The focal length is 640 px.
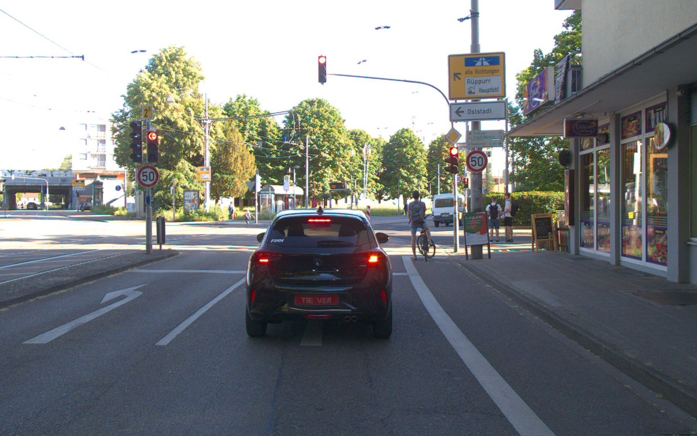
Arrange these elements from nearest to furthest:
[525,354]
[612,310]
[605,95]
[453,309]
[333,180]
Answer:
[525,354] < [612,310] < [453,309] < [605,95] < [333,180]

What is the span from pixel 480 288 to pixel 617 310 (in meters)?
3.54

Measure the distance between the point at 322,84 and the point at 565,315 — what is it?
45.5 ft

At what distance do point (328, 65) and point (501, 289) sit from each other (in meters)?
11.3

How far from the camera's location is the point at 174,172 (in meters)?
60.1

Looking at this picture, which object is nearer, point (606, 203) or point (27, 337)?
point (27, 337)

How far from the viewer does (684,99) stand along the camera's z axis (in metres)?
10.6

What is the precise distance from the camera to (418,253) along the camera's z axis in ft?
58.9

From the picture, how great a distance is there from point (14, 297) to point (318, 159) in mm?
66292

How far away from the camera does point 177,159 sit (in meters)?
59.6

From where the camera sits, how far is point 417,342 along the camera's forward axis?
720 cm

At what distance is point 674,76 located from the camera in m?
9.97

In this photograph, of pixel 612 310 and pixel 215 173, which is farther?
pixel 215 173

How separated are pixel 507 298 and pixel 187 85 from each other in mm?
52155

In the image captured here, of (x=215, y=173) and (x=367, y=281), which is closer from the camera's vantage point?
(x=367, y=281)

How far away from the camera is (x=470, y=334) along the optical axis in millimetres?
7621

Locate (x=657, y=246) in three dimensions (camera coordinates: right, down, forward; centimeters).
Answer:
(578, 51, 1198)

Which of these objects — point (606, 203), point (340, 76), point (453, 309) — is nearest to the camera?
point (453, 309)

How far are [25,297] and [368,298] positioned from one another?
5754mm

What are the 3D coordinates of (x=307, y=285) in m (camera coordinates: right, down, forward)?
(-0.44, 0.69, 6.87)

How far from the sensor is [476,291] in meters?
11.2

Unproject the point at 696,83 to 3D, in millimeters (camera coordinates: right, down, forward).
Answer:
(5669, -2083, 10388)

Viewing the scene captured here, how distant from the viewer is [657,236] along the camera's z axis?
11973 mm
